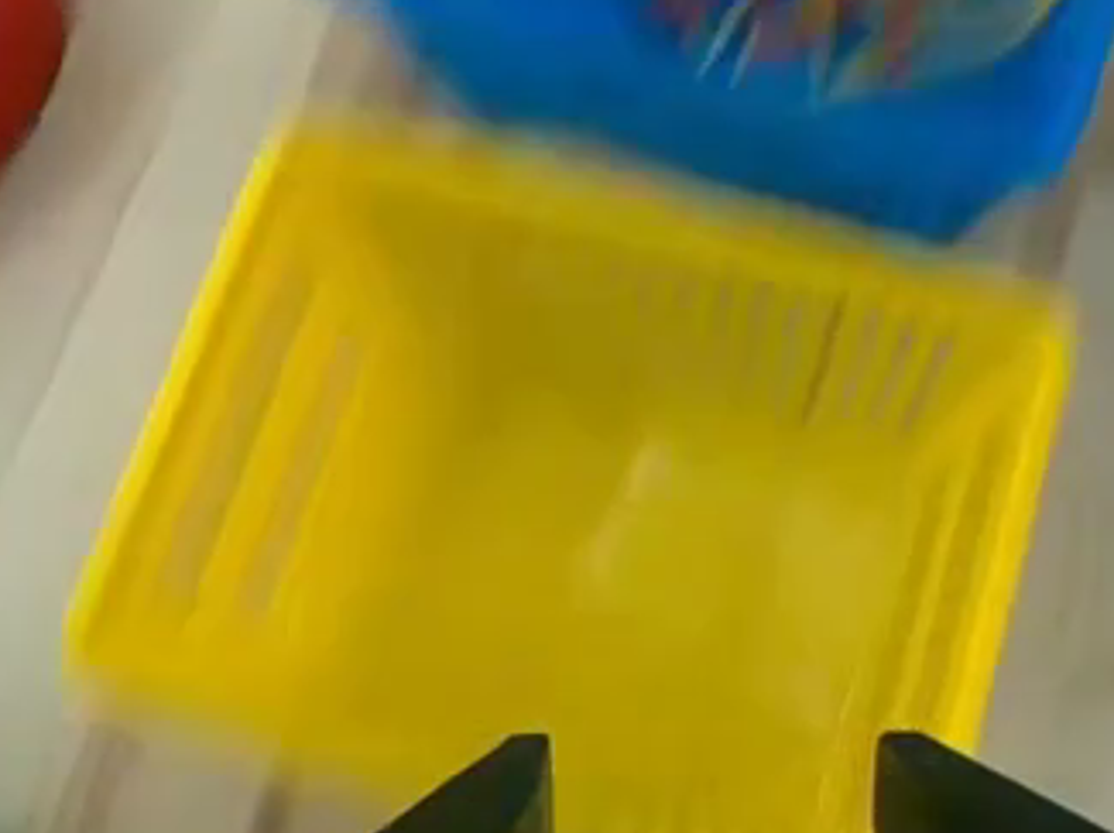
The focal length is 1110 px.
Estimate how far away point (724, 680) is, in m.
0.232
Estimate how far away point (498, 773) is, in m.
0.094
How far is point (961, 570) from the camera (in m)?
0.197
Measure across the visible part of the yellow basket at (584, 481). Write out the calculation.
Actual size: about 14.9 cm
Edges: (164, 389), (998, 638)
Size in pixels = sqrt((998 - 164)^2 + (638 - 389)^2) = 870 px
